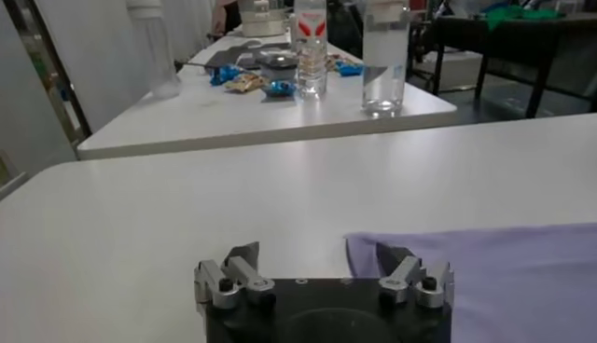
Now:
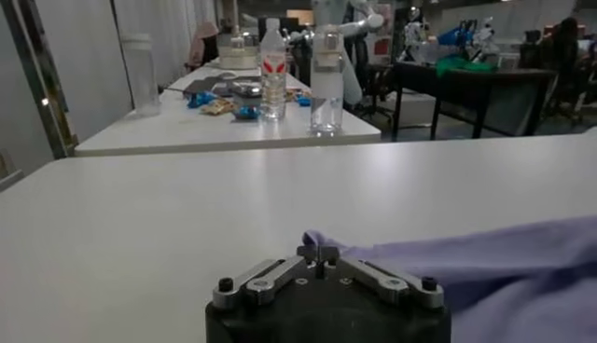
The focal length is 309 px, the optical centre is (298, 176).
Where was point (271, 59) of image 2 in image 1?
[308, 18]
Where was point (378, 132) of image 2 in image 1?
[454, 109]
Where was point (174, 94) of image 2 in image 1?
[195, 69]
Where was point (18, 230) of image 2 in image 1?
out of view
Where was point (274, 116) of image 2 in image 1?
[313, 92]
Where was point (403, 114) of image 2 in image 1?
[444, 76]
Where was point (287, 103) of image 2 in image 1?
[328, 74]
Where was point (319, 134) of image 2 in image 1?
[376, 115]
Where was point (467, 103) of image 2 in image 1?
[526, 60]
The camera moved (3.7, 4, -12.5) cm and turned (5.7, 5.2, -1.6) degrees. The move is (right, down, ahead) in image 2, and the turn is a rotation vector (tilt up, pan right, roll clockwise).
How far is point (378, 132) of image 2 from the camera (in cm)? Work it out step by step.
In image 1: (454, 109)
Lens distortion: small
With the camera's turn undone = (454, 109) rotated by (-5.7, -5.2, 1.6) degrees = (419, 146)
Disparity in x = 419 - 378 = 41 px
Pixels from centre = 419 - 298 = 121 px
Depth = (focal length * move right - pixels from centre * move ahead) / disparity = (309 * 3.7 - 121 * (-12.5)) / 41 = (1143.3 - (-1512.5)) / 41 = 2655.8 / 41 = 64.8 cm
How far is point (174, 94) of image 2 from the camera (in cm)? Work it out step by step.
In image 1: (195, 69)
Lens distortion: small
With the camera's turn undone = (195, 69) rotated by (-5.7, -5.2, 1.6) degrees = (169, 96)
Disparity in x = 169 - 174 = -5 px, too small to triangulate
Depth by eye ≈ 107.8 cm
